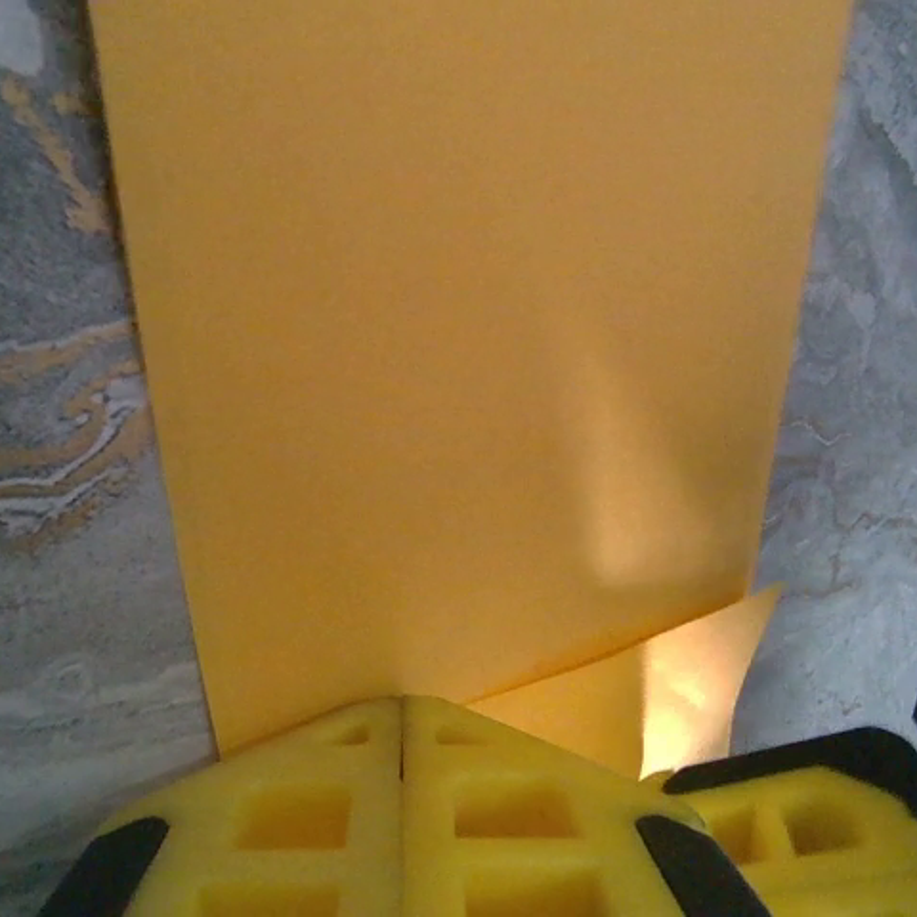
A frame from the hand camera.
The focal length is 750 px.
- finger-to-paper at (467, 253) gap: 6.0 centimeters
